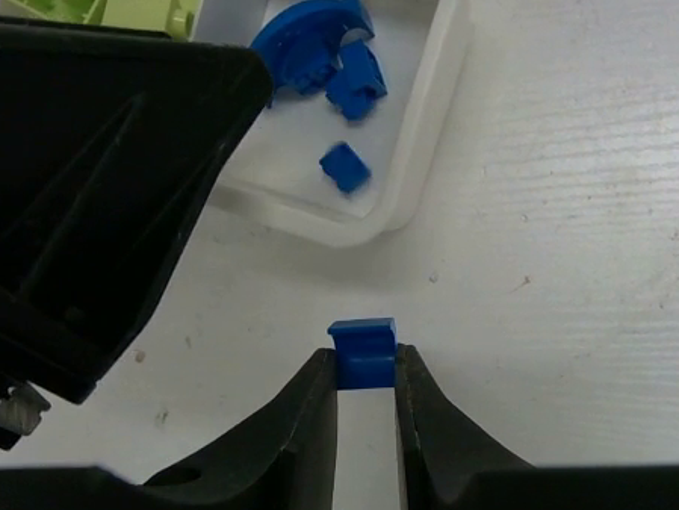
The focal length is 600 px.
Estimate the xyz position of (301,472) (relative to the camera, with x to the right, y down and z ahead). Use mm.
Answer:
(-5, 29, 80)

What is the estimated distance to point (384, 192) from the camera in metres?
0.156

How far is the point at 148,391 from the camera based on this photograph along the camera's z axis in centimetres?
25.3

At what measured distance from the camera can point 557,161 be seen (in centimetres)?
19.9

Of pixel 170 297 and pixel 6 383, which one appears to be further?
pixel 170 297

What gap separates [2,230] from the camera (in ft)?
0.354

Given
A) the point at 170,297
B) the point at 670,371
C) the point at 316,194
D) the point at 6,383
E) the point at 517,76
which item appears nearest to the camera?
the point at 6,383

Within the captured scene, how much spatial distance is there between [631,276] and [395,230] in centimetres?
8.3

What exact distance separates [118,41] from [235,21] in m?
0.113

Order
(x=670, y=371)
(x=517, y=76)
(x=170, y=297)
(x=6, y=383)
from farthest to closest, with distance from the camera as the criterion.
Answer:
(x=170, y=297), (x=517, y=76), (x=670, y=371), (x=6, y=383)

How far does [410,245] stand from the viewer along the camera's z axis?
0.710 feet

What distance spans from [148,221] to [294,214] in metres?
0.045

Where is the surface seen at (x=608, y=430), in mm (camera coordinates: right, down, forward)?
(90, 58, 189)

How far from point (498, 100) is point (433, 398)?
0.446 feet

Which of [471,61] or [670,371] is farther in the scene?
[471,61]

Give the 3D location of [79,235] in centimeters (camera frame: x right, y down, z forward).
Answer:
(-4.9, -0.4, 11.7)

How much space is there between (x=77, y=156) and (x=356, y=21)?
0.401ft

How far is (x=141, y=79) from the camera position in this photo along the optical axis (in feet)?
0.400

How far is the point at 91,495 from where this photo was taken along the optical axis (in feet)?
0.111

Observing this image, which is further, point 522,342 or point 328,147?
point 328,147

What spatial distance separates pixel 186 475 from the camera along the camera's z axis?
0.073m

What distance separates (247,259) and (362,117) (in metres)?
0.072

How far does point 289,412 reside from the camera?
100mm
